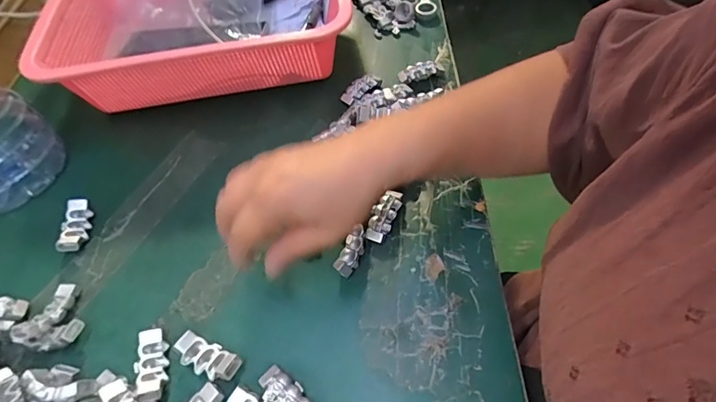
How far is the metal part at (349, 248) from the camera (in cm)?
33.9
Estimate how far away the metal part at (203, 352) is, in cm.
29.8
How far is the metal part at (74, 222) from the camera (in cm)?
36.9
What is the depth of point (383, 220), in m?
0.350
